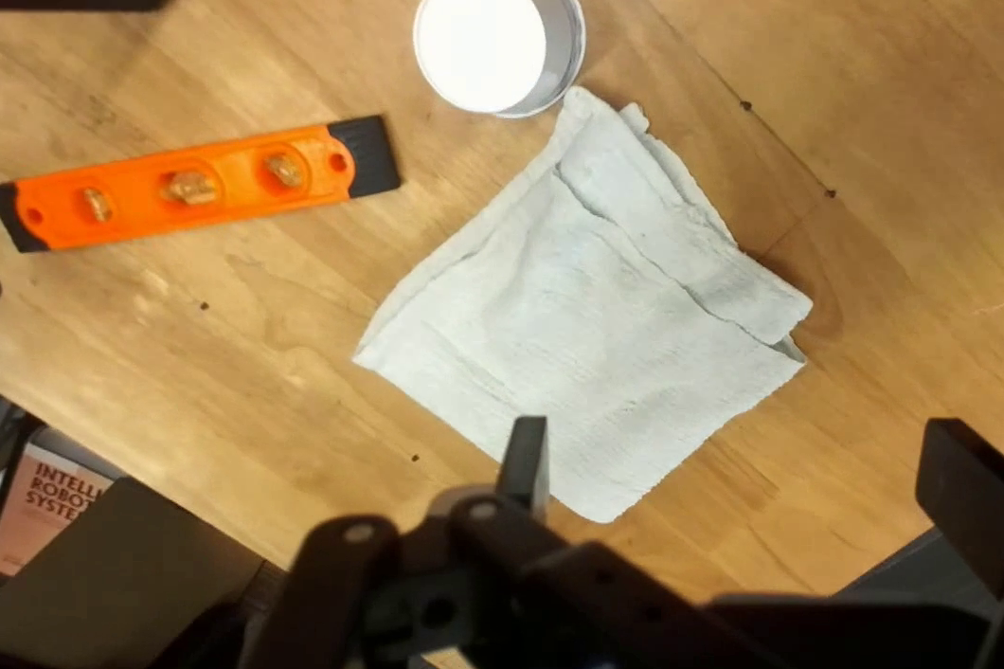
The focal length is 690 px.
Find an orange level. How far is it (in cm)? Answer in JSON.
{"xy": [259, 176], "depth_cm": 37.5}
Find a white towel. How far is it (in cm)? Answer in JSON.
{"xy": [591, 314], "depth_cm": 41.1}
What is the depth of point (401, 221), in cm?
39.9
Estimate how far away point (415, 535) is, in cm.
11.5
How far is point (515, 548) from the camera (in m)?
0.104
